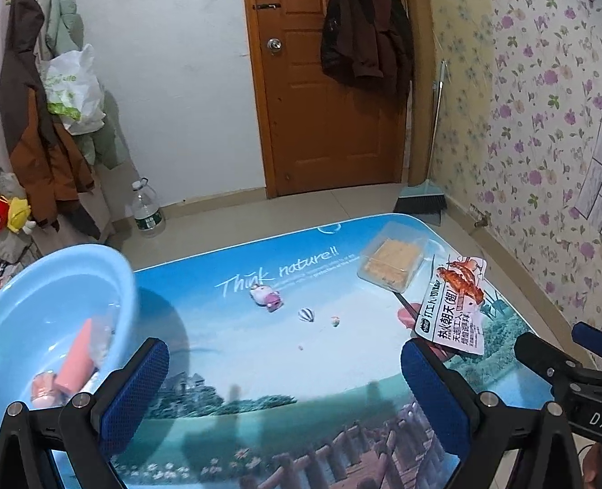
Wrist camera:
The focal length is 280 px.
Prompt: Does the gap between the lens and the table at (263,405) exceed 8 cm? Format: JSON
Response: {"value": true}

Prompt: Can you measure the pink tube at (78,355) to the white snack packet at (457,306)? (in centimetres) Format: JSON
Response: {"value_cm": 39.3}

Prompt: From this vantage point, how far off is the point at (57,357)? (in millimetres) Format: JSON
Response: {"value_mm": 211}

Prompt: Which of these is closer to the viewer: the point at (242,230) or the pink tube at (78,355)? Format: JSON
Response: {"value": "pink tube at (78,355)"}

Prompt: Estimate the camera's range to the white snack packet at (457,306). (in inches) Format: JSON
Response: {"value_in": 10.1}

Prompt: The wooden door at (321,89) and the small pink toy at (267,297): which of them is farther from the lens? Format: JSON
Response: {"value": "wooden door"}

